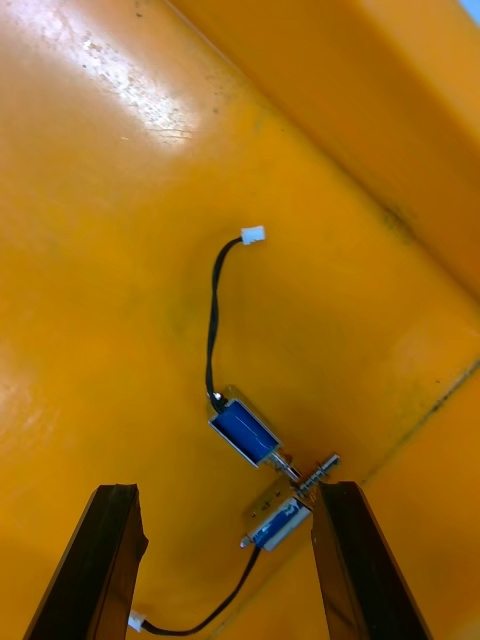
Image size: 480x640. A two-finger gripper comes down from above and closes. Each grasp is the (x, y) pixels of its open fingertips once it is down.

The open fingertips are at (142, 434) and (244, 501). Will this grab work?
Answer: No

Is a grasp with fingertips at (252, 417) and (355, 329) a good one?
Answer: No

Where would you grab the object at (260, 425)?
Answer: [[207, 445], [274, 388]]

